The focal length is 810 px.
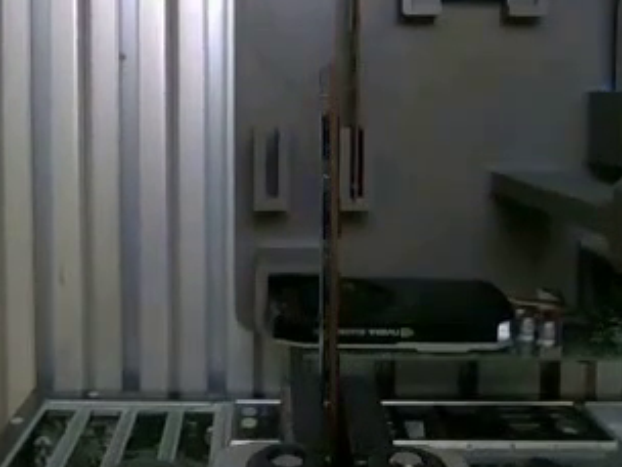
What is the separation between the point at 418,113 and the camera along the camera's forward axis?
1.186 feet

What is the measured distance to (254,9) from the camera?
0.349 m

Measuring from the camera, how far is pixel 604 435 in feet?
1.161

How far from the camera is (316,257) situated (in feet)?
1.174

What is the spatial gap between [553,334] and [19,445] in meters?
0.210

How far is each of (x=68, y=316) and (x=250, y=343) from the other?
8.4 cm

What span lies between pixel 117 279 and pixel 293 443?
0.853 feet

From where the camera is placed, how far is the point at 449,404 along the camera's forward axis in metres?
0.380

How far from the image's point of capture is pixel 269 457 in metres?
0.118

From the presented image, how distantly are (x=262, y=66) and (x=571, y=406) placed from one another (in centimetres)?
20.9

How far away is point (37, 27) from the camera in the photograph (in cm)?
34.9

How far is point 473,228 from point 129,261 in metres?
0.157

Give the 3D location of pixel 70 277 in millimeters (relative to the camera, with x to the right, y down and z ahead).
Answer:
(-110, 20, 368)

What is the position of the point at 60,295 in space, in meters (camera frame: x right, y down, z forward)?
(-0.115, 0.028, 0.369)

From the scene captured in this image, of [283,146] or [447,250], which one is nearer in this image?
[283,146]

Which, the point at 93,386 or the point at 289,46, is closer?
the point at 289,46

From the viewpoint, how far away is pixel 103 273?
14.52 inches

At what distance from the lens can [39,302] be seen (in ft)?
1.208

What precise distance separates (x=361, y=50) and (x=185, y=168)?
95 mm

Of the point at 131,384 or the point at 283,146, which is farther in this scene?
the point at 131,384

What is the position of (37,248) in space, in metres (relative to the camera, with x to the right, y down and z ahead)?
(-0.124, 0.007, 0.364)
